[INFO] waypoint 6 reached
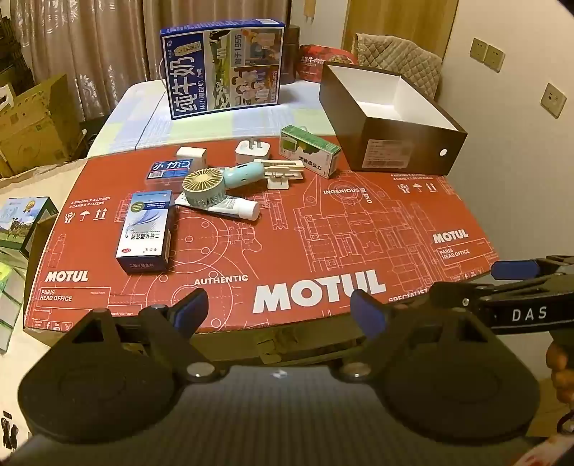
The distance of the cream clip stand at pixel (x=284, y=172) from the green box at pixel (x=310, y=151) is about 7.1 cm.
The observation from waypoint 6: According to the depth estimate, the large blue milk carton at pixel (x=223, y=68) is 52.5 cm from the camera.
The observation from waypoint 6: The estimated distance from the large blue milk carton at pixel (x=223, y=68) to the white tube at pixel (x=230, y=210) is 37.3 cm.
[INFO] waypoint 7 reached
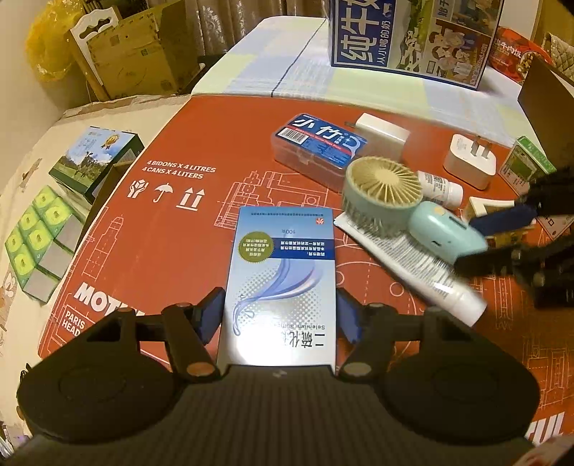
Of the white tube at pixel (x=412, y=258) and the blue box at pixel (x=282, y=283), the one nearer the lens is the blue box.
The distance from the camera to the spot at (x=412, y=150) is 26.5 cm.
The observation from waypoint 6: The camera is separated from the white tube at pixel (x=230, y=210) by 37.9 cm.
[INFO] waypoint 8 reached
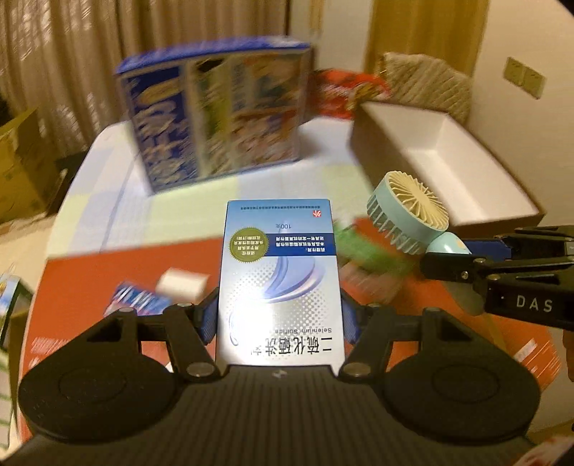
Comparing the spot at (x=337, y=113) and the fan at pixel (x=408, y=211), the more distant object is the spot at (x=337, y=113).
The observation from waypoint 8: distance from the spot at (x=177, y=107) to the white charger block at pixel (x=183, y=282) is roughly 24.2 cm
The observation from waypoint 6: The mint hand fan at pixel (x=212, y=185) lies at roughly 37.3 cm from the camera.
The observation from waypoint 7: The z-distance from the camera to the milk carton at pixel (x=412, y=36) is 29.3 cm.
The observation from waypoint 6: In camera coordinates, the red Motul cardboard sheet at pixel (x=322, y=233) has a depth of 38.6 cm.
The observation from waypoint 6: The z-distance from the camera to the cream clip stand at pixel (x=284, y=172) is 42.9 cm.
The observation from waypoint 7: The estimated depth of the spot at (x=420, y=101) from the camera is 31.4 cm.
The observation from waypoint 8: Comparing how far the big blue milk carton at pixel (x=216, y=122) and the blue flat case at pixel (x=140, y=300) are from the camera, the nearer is the blue flat case.
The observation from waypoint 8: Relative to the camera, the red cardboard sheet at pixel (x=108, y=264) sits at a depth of 32.7 cm.
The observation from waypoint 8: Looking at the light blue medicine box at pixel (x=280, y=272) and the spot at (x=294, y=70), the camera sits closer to the light blue medicine box at pixel (x=280, y=272).
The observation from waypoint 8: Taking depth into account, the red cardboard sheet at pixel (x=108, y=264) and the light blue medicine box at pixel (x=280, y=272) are 31.7 cm apart.
